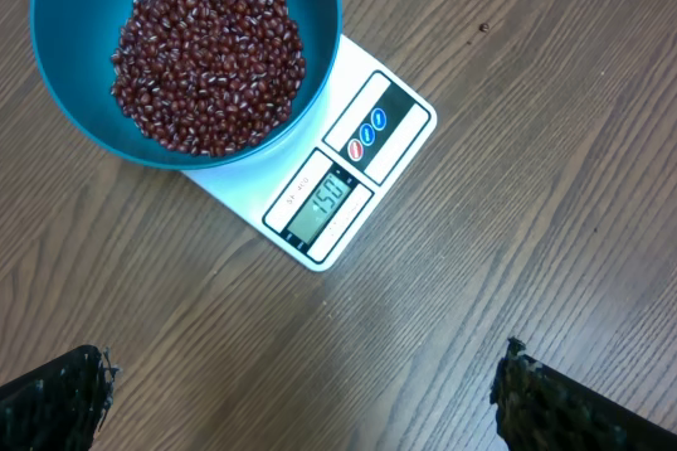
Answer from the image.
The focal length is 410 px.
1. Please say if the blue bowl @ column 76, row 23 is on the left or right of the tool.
left
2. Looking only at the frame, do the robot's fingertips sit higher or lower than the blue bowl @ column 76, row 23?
Lower
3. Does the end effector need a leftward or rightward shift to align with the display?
right
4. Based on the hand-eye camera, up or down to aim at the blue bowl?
up
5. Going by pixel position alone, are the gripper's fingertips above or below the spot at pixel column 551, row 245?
Below
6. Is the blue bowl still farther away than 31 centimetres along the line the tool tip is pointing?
No
